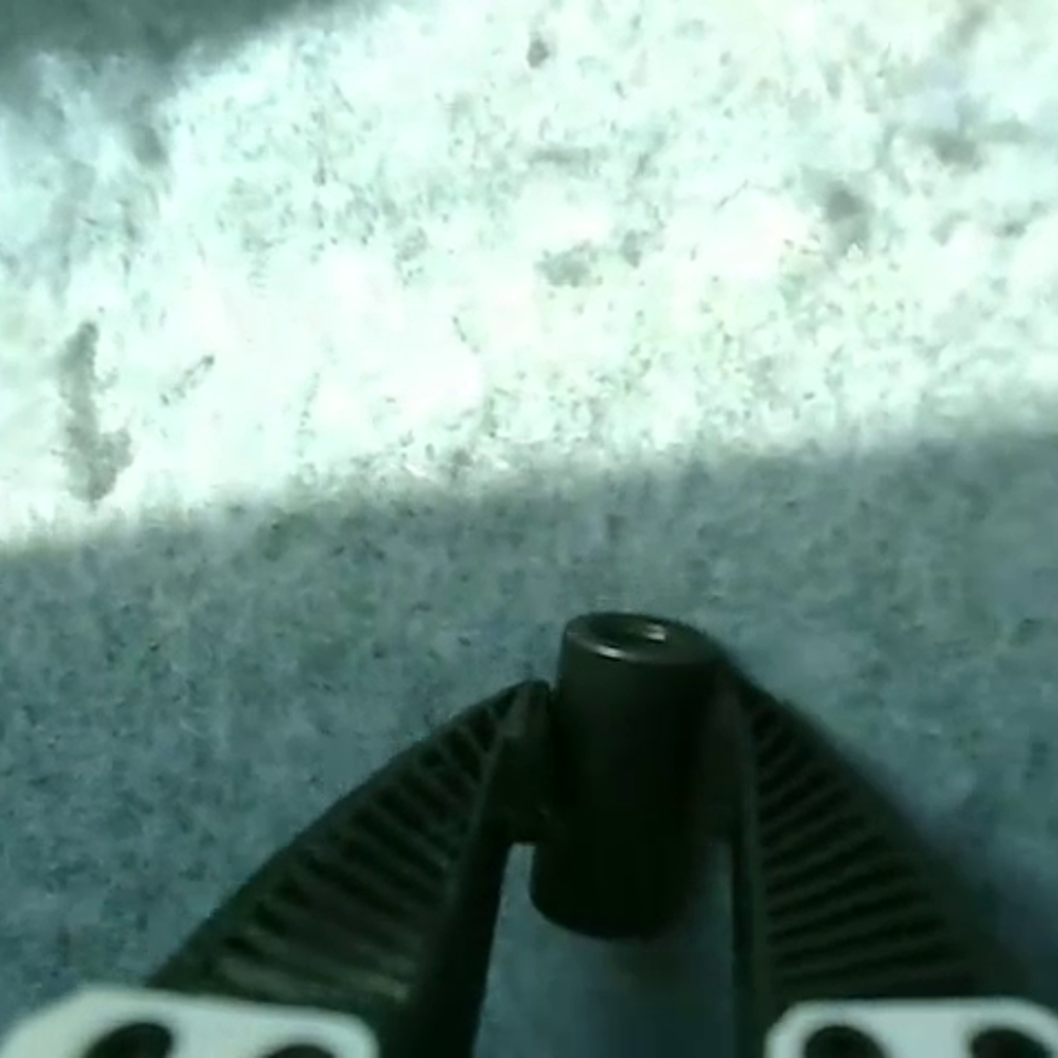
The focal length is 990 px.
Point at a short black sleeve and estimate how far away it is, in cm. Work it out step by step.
Location: (627, 801)
Endpoints: (589, 936), (652, 618)
Size in the image = √((652 - 589)² + (936 - 618)²) = 324 px
Physical size ≈ 3.9 cm
Distance from the camera = focal length × physical size / size in the image = 990 × 3.9 / 324 = 11.9 cm
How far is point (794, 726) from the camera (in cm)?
11.3
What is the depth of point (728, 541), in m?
0.120
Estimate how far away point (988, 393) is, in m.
0.106
